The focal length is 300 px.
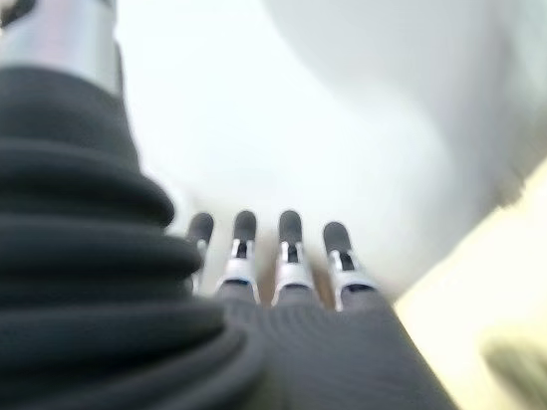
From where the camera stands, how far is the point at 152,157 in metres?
0.306

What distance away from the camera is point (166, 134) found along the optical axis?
0.299 m

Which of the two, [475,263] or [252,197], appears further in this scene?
[475,263]

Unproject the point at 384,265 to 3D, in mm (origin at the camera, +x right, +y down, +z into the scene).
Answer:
(102, 55, 285)

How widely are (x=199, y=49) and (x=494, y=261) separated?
500 mm

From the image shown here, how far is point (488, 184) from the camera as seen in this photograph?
331mm

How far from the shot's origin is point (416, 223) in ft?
0.895

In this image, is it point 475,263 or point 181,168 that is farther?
point 475,263

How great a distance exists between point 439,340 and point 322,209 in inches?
14.32

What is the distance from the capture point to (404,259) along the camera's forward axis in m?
0.286

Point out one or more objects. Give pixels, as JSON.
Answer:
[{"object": "white duvet", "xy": [281, 131]}]

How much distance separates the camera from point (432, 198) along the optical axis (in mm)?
265

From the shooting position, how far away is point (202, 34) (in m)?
0.283

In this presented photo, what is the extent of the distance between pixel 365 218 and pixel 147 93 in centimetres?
24.9

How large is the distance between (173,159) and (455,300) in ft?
1.529

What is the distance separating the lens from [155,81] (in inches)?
11.77

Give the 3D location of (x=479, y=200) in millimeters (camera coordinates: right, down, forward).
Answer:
(218, -5, 339)
